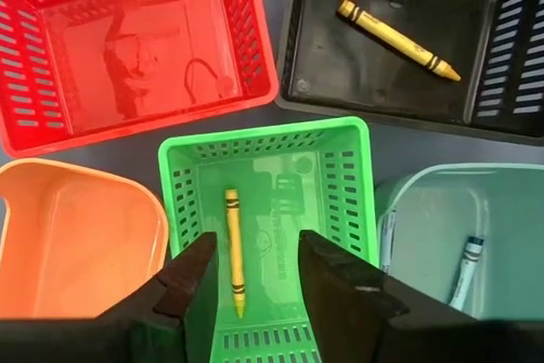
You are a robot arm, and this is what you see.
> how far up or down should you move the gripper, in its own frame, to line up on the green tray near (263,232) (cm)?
down: 5.7 centimeters
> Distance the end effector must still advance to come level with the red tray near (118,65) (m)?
0.156 meters
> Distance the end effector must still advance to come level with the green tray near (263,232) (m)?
0.127 meters
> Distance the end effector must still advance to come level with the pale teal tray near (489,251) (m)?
0.117 meters
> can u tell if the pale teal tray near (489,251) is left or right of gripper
right
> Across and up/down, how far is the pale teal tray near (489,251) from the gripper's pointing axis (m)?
right: 0.173 meters and down: 0.067 meters
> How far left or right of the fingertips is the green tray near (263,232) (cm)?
right: 1.8 centimeters
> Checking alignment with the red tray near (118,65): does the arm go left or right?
left
